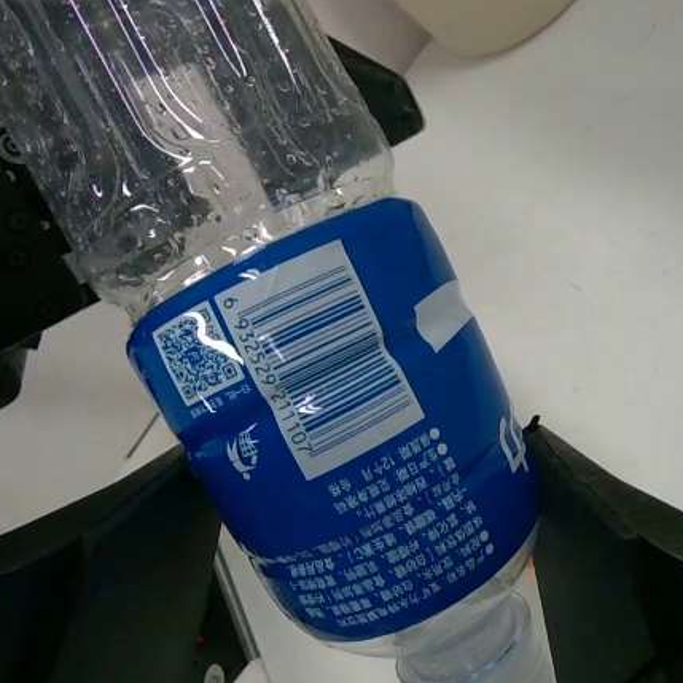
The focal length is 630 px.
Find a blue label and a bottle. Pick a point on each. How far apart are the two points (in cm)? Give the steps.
Blue label: at (322, 378), depth ≈ 10.3 cm
Bottle: at (206, 148), depth ≈ 10.7 cm
Offset across the image ≈ 4.4 cm
Depth offset = 10.7 − 10.3 = 0.4 cm
Total distance = √(offset across the image² + depth offset²) = √(4.4² + 0.4²) = 4.4 cm
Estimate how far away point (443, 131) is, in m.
0.650
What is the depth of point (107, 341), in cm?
76.2
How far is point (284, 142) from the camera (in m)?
0.110
